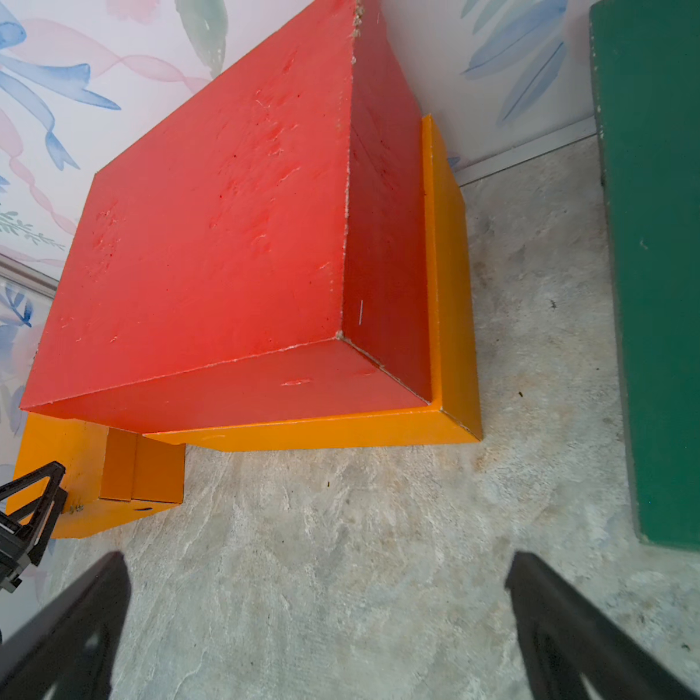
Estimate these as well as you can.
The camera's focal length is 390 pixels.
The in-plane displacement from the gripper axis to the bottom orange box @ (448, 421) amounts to 8.3 cm to the right and 7.7 cm down.
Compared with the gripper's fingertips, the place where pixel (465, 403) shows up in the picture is higher.
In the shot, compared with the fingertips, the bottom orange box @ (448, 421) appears higher.
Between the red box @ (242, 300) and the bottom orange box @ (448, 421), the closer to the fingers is the red box.
